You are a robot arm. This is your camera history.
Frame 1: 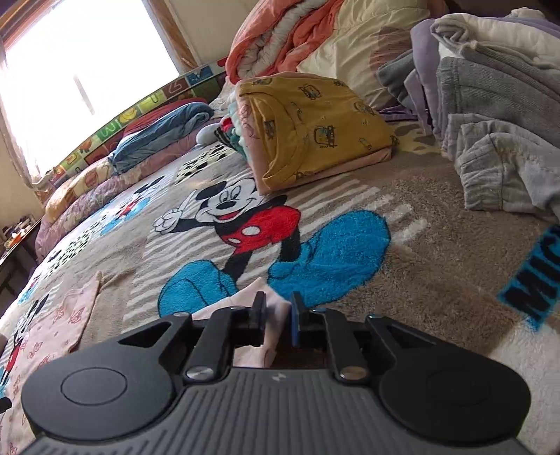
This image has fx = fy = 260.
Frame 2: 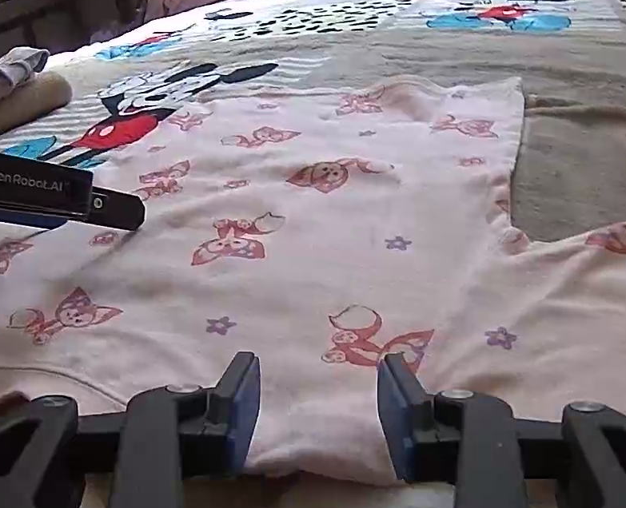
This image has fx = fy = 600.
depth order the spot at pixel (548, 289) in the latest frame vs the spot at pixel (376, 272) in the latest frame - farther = spot at pixel (376, 272) in the latest frame
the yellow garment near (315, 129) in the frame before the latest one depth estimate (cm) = 28.9
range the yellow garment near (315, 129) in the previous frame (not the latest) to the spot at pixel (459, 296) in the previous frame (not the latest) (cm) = 24.6
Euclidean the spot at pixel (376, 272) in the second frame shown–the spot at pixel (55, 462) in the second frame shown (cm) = 14.9
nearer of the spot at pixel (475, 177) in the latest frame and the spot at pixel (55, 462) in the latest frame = spot at pixel (55, 462) in the latest frame
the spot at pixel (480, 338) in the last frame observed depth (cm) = 17.1
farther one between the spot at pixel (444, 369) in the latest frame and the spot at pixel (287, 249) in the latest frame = spot at pixel (287, 249) in the latest frame
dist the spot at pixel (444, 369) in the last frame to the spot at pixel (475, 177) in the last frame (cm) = 11.7
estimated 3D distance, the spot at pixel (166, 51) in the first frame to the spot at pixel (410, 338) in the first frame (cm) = 197.8
